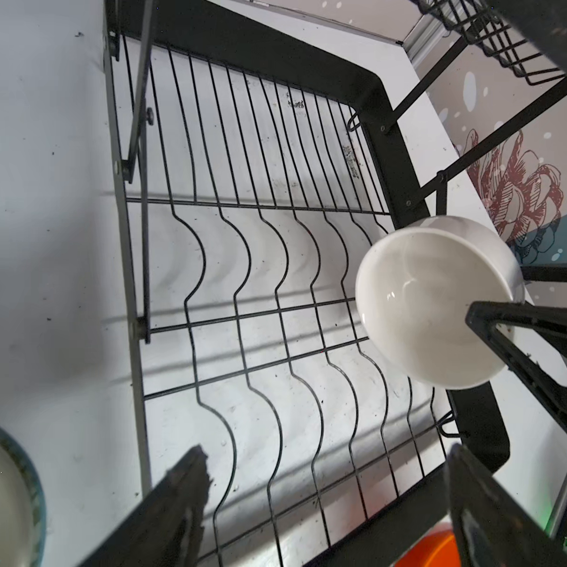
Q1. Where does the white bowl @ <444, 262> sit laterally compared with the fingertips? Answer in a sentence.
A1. The off-center distance of the white bowl @ <444, 262> from the gripper centerline is 8.4 centimeters right.

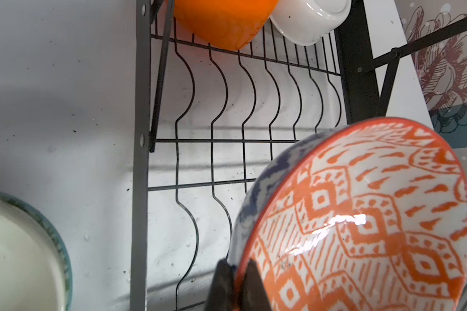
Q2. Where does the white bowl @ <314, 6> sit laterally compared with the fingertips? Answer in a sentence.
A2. The off-center distance of the white bowl @ <314, 6> from the gripper centerline is 8.9 centimeters right.

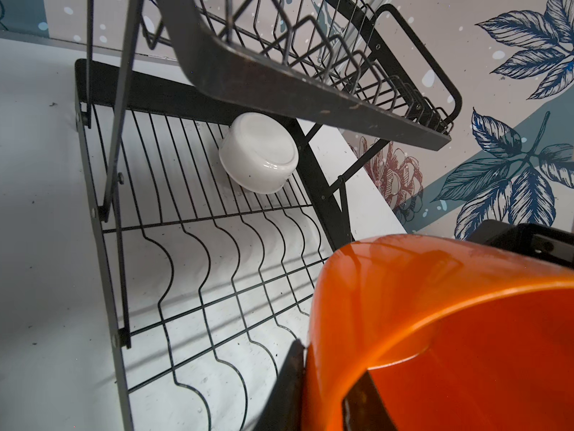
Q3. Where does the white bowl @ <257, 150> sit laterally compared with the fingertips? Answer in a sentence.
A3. The off-center distance of the white bowl @ <257, 150> from the gripper centerline is 8.0 centimeters left.

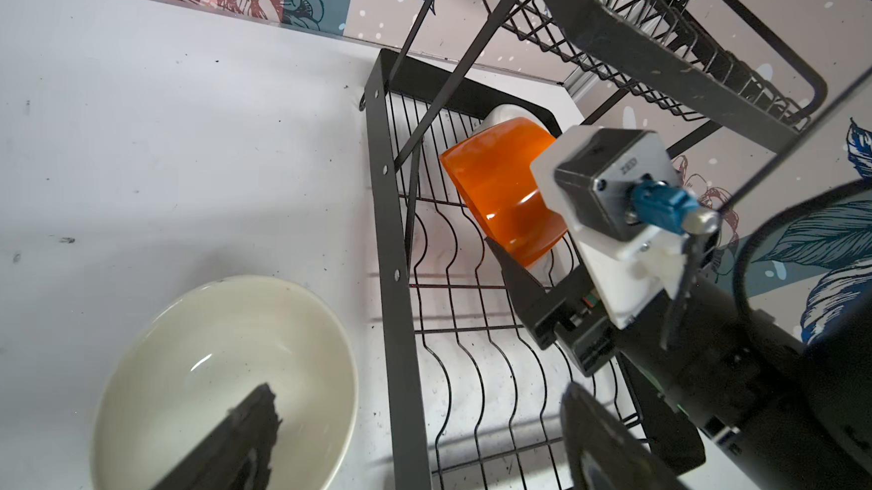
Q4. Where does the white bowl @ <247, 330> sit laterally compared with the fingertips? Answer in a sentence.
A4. The off-center distance of the white bowl @ <247, 330> from the gripper centerline is 10.5 centimeters left.

